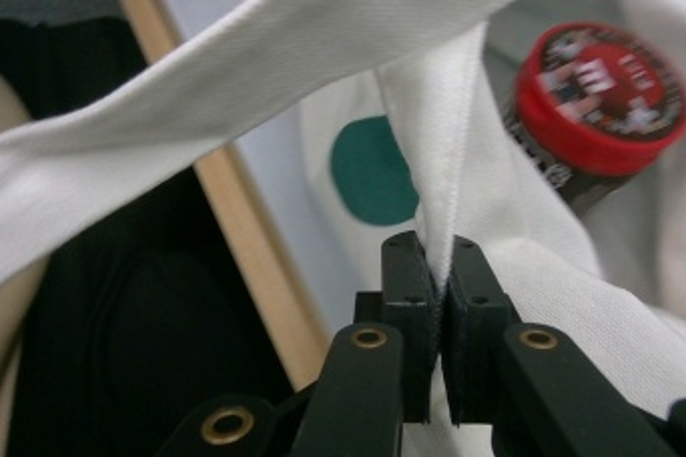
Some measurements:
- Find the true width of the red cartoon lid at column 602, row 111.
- Something like 61mm.
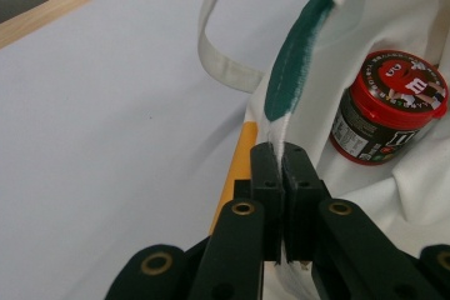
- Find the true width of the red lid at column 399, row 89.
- Something like 63mm.
